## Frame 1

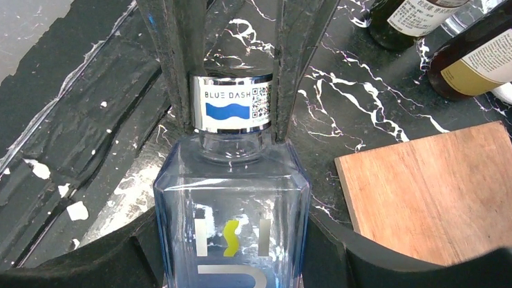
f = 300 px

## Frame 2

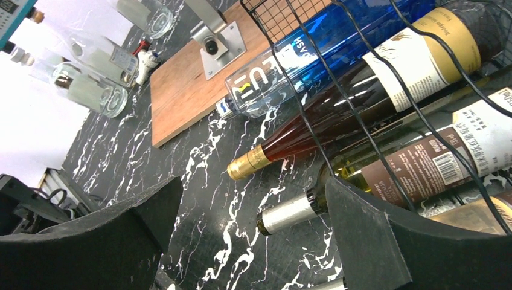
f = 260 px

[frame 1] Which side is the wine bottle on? Right
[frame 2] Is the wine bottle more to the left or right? Right
